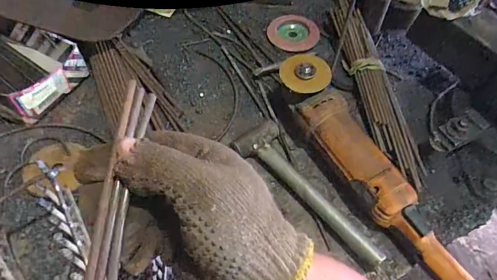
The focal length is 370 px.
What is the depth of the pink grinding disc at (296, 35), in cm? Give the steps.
Edges: (266, 33), (320, 33)
Real span across the view ≈ 9.8 cm
Apparent span = 320 - 266 = 54 px
Depth = focal length · real span / apparent span = 370 · 9.8 / 54 = 67.1 cm
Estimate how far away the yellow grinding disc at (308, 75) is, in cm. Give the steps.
Edges: (278, 73), (331, 73)
Real span across the view ≈ 7.3 cm
Apparent span = 331 - 278 = 53 px
Depth = focal length · real span / apparent span = 370 · 7.3 / 53 = 51.0 cm
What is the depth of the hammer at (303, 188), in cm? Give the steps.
Edges: (248, 130), (380, 262)
Real span across the view ≈ 24.7 cm
Apparent span = √((380 - 248)² + (262 - 130)²) = 187 px
Depth = focal length · real span / apparent span = 370 · 24.7 / 187 = 48.9 cm
